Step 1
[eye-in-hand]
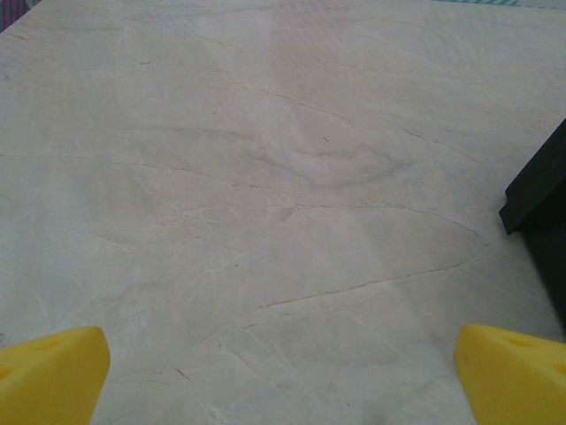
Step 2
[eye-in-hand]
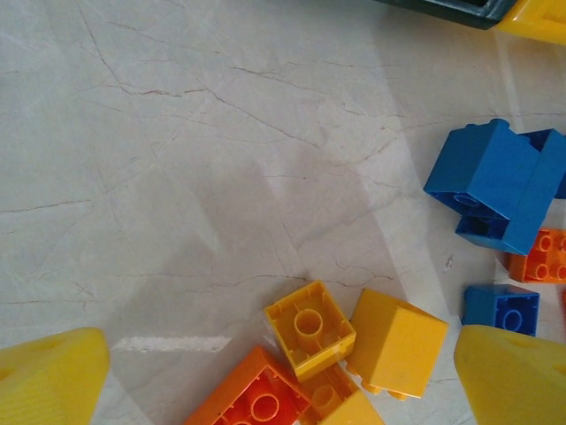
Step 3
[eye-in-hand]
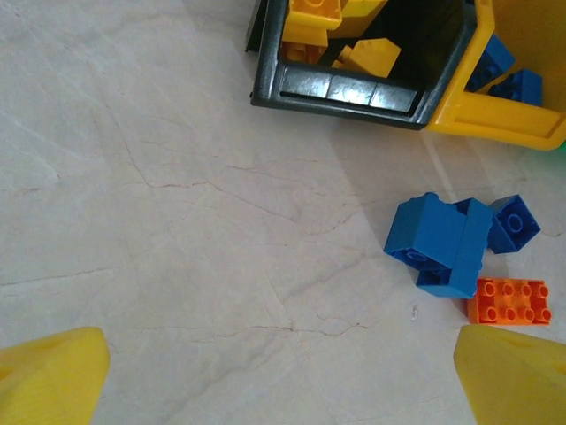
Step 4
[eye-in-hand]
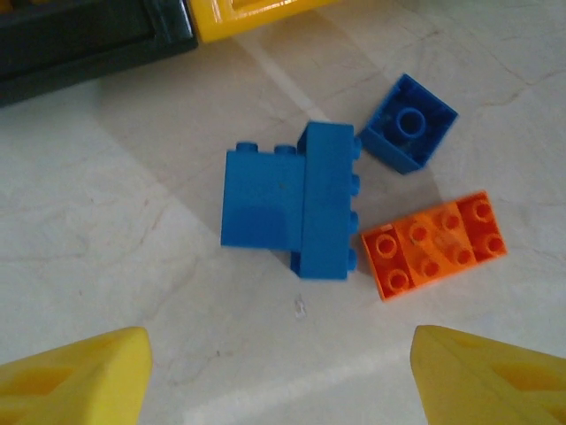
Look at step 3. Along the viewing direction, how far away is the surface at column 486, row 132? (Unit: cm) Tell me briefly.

I'd estimate 24.3 centimeters.

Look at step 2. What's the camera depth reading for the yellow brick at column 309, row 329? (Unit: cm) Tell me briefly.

Looks like 16.7 centimeters.

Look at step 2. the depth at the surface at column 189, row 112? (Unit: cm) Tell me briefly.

15.6 centimeters, roughly.

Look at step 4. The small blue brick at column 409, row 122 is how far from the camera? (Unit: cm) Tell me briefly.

Close to 16.1 centimeters.

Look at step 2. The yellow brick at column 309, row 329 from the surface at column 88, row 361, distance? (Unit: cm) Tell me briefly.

approx 10.5 centimeters

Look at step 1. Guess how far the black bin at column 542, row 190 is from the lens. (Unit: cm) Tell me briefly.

15.2 centimeters.

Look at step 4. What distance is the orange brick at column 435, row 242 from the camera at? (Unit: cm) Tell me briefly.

I'd estimate 15.6 centimeters.

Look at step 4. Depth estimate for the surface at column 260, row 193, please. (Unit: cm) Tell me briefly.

13.8 centimeters from the camera.

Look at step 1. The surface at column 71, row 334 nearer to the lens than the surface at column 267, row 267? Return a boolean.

True

